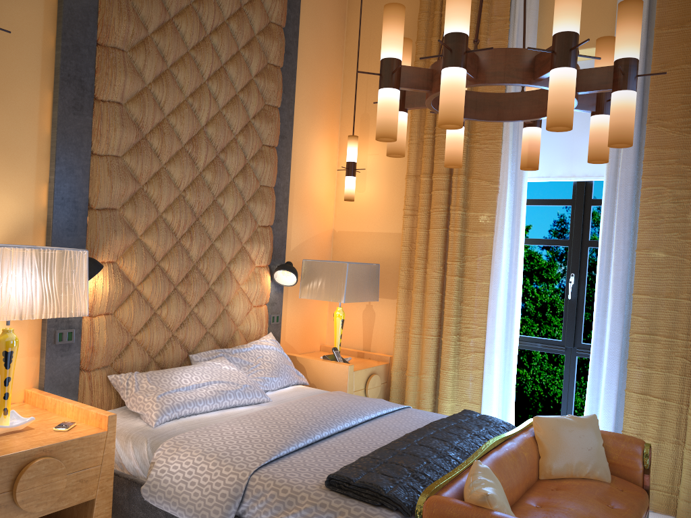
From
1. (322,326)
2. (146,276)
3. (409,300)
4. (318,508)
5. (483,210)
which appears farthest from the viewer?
(322,326)

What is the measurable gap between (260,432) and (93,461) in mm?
750

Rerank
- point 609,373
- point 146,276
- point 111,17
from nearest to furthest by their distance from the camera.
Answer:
point 111,17
point 146,276
point 609,373

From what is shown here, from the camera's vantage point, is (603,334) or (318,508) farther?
(603,334)

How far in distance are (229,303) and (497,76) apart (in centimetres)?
255

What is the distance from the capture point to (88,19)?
315cm

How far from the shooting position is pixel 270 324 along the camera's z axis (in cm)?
454

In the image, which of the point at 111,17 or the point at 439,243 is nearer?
the point at 111,17

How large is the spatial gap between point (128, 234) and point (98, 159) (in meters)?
0.44

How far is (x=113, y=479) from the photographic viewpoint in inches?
106

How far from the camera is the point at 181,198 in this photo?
3714 mm

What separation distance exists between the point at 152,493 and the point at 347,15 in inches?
165

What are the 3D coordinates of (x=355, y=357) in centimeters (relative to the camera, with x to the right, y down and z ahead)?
(9, 72, 500)

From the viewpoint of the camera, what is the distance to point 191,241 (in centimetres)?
378

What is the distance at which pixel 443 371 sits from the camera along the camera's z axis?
4.42 m

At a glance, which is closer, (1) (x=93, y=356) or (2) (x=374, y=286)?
(1) (x=93, y=356)

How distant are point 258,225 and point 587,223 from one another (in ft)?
7.82

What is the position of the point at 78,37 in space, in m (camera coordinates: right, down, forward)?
(-1.39, -1.22, 3.11)

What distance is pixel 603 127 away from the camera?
2.56m

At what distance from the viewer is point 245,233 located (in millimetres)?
4192

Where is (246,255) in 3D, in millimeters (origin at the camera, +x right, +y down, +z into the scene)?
(-697, -110, 4218)

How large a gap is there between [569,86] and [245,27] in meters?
2.71

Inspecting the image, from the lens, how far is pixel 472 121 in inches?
173
